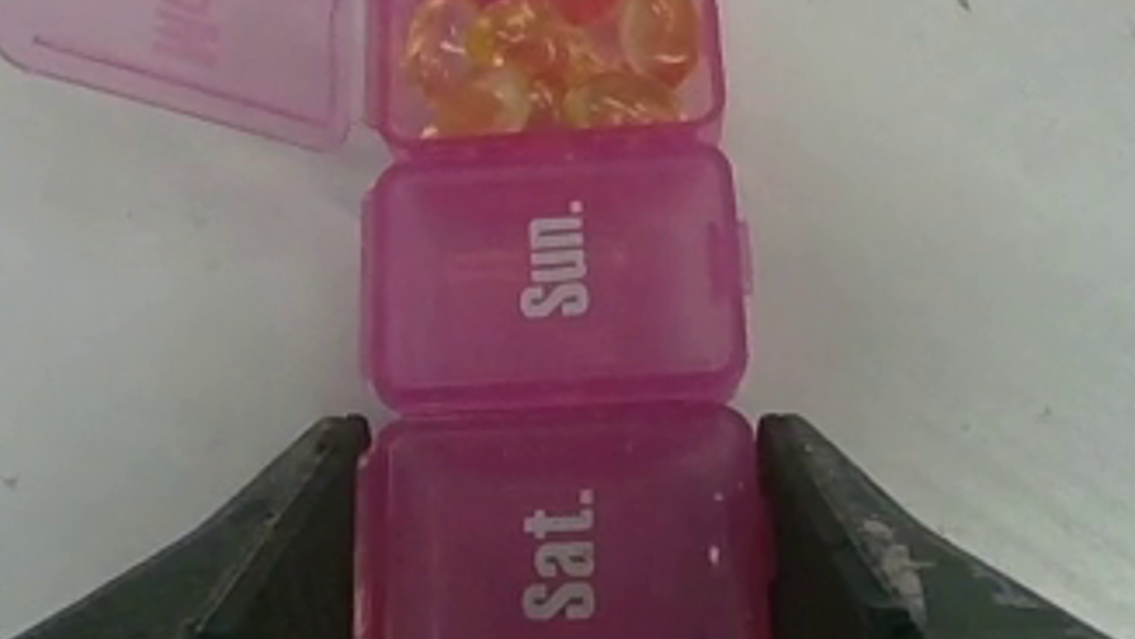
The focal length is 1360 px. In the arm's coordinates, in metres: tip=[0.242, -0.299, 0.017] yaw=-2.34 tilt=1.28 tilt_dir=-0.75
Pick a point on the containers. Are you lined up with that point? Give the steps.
Containers: pixel (557, 276)
Going straight down, the gripper lands at: (561, 446)
Error right in the picture ≈ 0.001 m
Error up in the picture ≈ 0.013 m
Picture right, in the arm's axes = (cos(yaw), sin(yaw)) = (cos(-2.34), sin(-2.34)) = (-0.696, -0.718)
Picture up, in the arm's axes = (-sin(yaw), cos(yaw)) = (0.718, -0.696)
Move = error right · picture right + error up · picture up = 0.001 · (-0.696, -0.718) + 0.013 · (0.718, -0.696) = (0.009, -0.010) m
New position = tip + move = (0.242, -0.299) + (0.009, -0.010) = (0.251, -0.309) m
Distance to move = √(0.009² + (-0.010)²) = 0.013 m
Lined up (within 0.02 m)? 0.013 < 0.02, so yes
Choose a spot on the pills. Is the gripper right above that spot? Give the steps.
Pills: pixel (546, 39)
Going straight down, the gripper lands at: (561, 446)
Error right in the picture ≈ 0.000 m
Error up in the picture ≈ 0.042 m
Picture right, in the arm's axes = (cos(yaw), sin(yaw)) = (cos(-2.34), sin(-2.34)) = (-0.696, -0.718)
Picture up, in the arm's axes = (-sin(yaw), cos(yaw)) = (0.718, -0.696)
Move = error right · picture right + error up · picture up = 0.000 · (-0.696, -0.718) + 0.042 · (0.718, -0.696) = (0.030, -0.029) m
New position = tip + move = (0.242, -0.299) + (0.030, -0.029) = (0.272, -0.328) m
Distance to move = √(0.030² + (-0.029)²) = 0.042 m
Lined up (within 0.02 m)? 0.042 ≥ 0.02, so no
